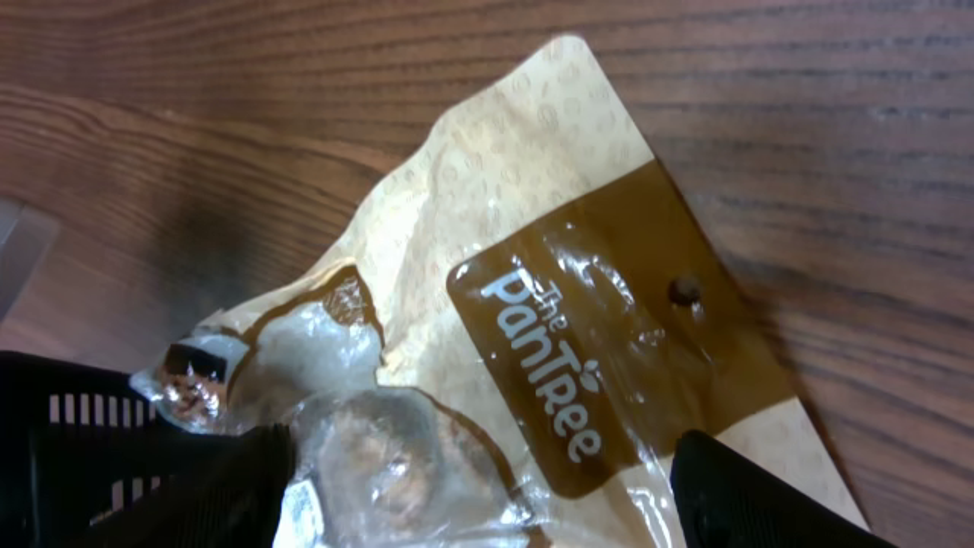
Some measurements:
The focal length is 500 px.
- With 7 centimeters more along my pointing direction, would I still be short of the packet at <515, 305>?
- Nope.
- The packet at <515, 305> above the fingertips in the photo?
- Yep.
